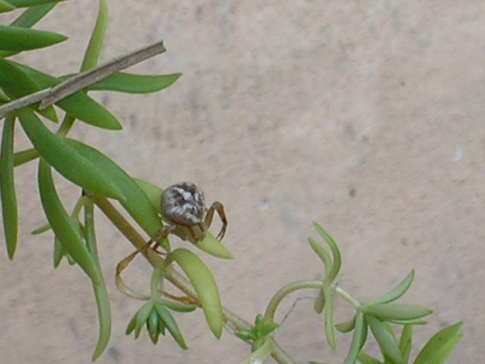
(1) The green leaf located at (98, 287): how long?
(a) 3.7 cm (b) 2.1 cm
Solution: b
(2) Please tell me the depth of the spider located at (179, 221) as seen from the camera.
(a) 14.6 cm (b) 21.9 cm (c) 9.7 cm
Solution: a
